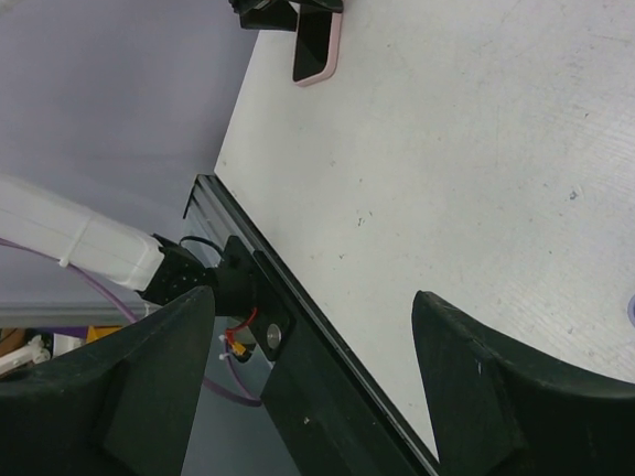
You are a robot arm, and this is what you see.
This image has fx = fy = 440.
Quick one: depth of the spot at 427,240? Give it in inches.
=> About 14.4 in
Am I right that the spot at 335,322 is closer to the camera than the spot at 90,322, or not? True or false?
=> True
Would the spot at 333,288 be farther from the viewpoint than the spot at 465,212? True or false?
=> True
Can you measure the spot at 465,212 to the spot at 335,322? Give it in inches.
=> About 7.2 in
depth of the spot at 112,237
Give it in inches.
=> About 17.6 in
Distance of the spot at 594,116 from the lens? Give it in inches.
=> About 10.6 in
